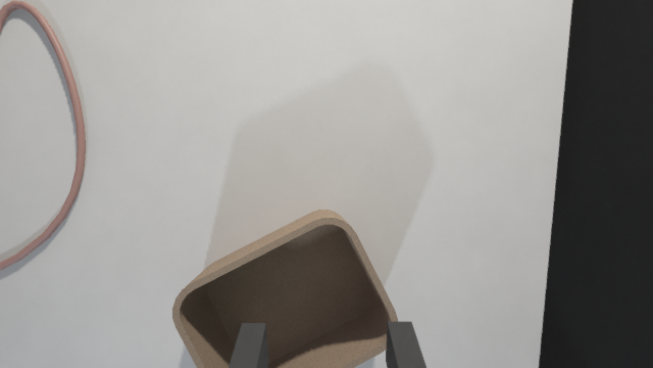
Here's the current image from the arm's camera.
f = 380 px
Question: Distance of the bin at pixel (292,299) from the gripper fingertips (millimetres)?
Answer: 171

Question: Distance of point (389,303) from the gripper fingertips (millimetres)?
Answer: 117

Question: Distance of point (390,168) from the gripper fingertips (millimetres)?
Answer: 191

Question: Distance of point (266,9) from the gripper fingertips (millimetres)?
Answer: 258

